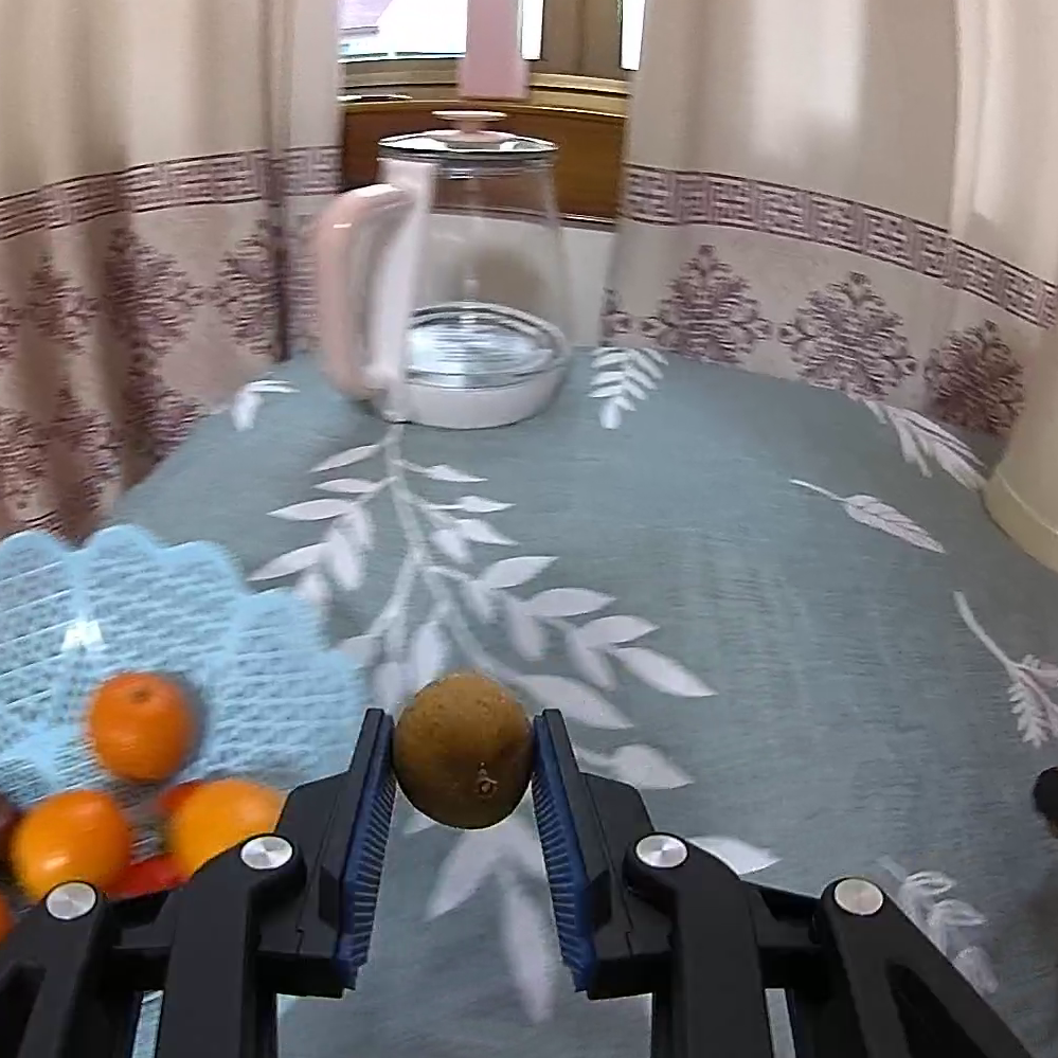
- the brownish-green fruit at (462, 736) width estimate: 25 mm.
